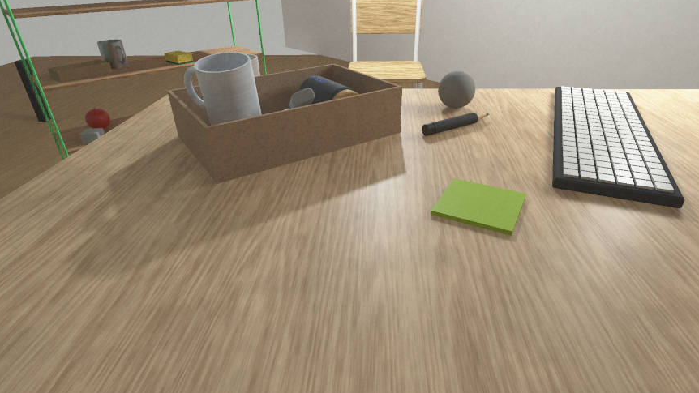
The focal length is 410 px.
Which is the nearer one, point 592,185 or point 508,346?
point 508,346

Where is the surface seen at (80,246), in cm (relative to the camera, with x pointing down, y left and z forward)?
(5.0, 26.8, 41.1)

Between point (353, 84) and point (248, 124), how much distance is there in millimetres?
276

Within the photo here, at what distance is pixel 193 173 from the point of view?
54.7cm

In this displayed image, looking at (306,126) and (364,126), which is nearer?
(306,126)

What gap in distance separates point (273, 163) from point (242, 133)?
0.207 feet

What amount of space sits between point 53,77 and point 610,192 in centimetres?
167.7

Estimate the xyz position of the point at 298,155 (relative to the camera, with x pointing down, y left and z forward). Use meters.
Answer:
(-0.057, 0.071, 0.571)

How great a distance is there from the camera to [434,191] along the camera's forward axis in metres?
0.49

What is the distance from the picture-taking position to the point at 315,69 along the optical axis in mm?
747

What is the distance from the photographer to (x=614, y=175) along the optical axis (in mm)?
488

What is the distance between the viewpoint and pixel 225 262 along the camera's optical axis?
1.262ft

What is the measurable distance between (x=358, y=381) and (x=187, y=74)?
1.630 feet

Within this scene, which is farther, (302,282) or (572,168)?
(572,168)

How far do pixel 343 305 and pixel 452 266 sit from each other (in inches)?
4.29

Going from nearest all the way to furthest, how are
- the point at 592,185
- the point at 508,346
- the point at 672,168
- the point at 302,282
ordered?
1. the point at 508,346
2. the point at 302,282
3. the point at 592,185
4. the point at 672,168

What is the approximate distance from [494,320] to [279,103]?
0.55 meters

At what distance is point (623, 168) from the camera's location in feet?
1.62

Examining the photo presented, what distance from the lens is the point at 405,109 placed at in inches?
29.89

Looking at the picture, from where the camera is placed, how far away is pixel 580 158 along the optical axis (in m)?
0.53

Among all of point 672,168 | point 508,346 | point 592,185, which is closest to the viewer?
point 508,346

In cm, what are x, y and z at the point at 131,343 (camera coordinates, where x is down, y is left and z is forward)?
(10.9, 16.1, 30.5)

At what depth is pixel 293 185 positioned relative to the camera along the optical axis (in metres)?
0.51
